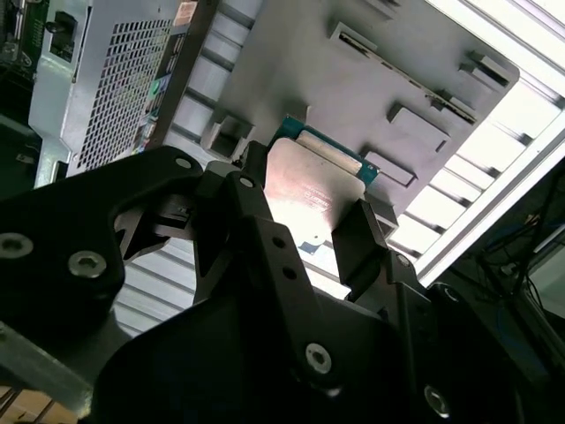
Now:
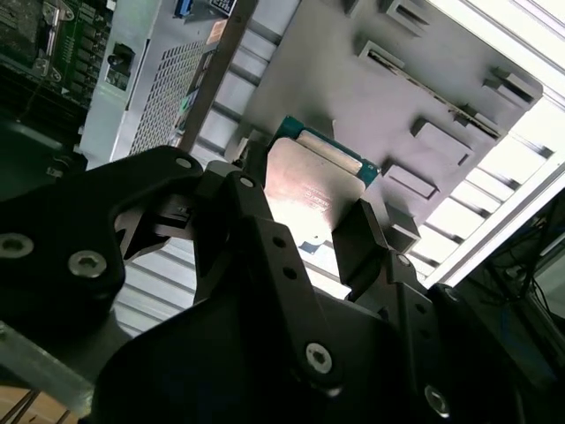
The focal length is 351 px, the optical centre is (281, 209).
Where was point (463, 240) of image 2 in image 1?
[444, 230]
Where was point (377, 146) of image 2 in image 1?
[354, 132]
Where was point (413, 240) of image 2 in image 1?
[391, 229]
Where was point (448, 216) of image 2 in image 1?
[428, 205]
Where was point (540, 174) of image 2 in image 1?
[520, 162]
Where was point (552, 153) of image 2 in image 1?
[531, 140]
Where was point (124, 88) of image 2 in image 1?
[69, 60]
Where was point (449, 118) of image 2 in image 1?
[426, 104]
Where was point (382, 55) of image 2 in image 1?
[354, 37]
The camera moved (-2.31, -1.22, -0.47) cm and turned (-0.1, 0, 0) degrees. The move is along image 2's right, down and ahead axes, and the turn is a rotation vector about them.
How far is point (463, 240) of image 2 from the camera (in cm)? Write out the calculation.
Match in image 1: (444, 230)
Lens distortion: small
Without the rotation = (444, 230) rotated by (0.1, 0, 0) degrees = (444, 229)
Parallax in x = 444 − 463 = -19 px
Pixels from centre = 444 − 281 = 163 px
Depth = (focal length × move right − pixels from centre × move ahead) / parallax = (351 × (-2.31) − 163 × (-0.47)) / (-19) = (-810.81 − (-76.61)) / (-19) = -734.2 / (-19) = 38.6 cm
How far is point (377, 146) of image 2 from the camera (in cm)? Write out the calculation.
Match in image 1: (354, 132)
Lens distortion: small
Without the rotation = (354, 132) rotated by (0.1, 0, 0) degrees = (354, 131)
Parallax in x = 354 − 377 = -23 px
Pixels from centre = 354 − 281 = 73 px
Depth = (focal length × move right − pixels from centre × move ahead) / parallax = (351 × (-2.31) − 73 × (-0.47)) / (-23) = (-810.81 − (-34.31)) / (-23) = -776.5 / (-23) = 33.8 cm
